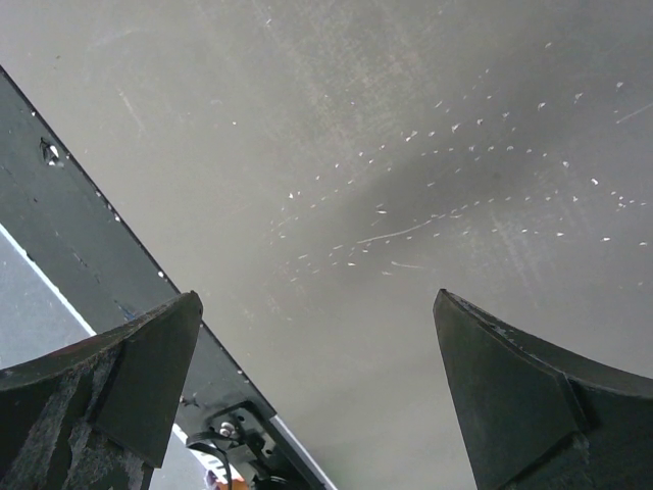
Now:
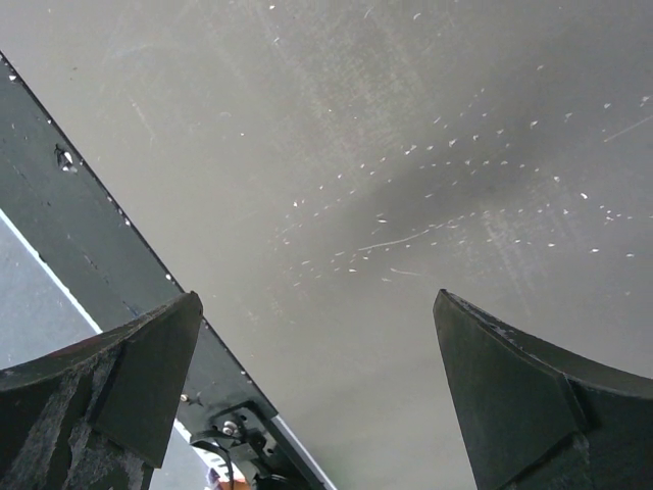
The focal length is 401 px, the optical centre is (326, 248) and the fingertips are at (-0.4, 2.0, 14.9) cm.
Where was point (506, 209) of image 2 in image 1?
[512, 197]
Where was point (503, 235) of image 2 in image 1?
[509, 224]
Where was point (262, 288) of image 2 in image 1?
[258, 284]
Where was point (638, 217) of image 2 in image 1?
[652, 204]
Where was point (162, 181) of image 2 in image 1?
[152, 174]
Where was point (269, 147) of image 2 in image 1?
[263, 136]
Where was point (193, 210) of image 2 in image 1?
[184, 204]
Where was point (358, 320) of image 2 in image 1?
[358, 316]
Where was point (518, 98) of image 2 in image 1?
[525, 78]
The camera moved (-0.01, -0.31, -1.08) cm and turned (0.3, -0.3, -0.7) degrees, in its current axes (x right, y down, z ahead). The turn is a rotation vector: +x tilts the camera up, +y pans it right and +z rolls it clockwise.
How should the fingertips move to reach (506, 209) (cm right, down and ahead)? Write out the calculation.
In image 1: (512, 197)
Lens distortion: small
With the camera's turn undone = (512, 197) rotated by (-0.3, 0.3, 0.7) degrees = (515, 201)
Disparity in x = 515 - 506 = 9 px, too small to triangulate
Depth by eye ≈ 21.6 cm
Right of the camera = (x - centre x) · depth / focal length = (506 - 326) · 21.6 / 401 = 9.7 cm
Down from the camera = (y - centre y) · depth / focal length = (209 - 248) · 21.6 / 401 = -2.1 cm
From the fingertips = (right, down, depth) - fingertips = (9.7, -2.1, 21.6) - (-0.4, 2.0, 14.9) = (10.1, -4.1, 6.7) cm
Would the fingertips close on that exact spot? no
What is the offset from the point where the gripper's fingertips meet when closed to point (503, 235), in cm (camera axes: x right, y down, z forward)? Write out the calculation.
In image 1: (509, 224)
Lens distortion: small
With the camera's turn undone = (509, 224) rotated by (-0.3, 0.3, 0.7) degrees = (512, 228)
Disparity in x = 512 - 503 = 9 px, too small to triangulate
Depth by eye ≈ 22.2 cm
Right of the camera = (x - centre x) · depth / focal length = (503 - 326) · 22.2 / 401 = 9.8 cm
Down from the camera = (y - centre y) · depth / focal length = (235 - 248) · 22.2 / 401 = -0.7 cm
From the fingertips = (right, down, depth) - fingertips = (9.8, -0.7, 22.2) - (-0.4, 2.0, 14.9) = (10.2, -2.7, 7.3) cm
Would the fingertips close on that exact spot? no
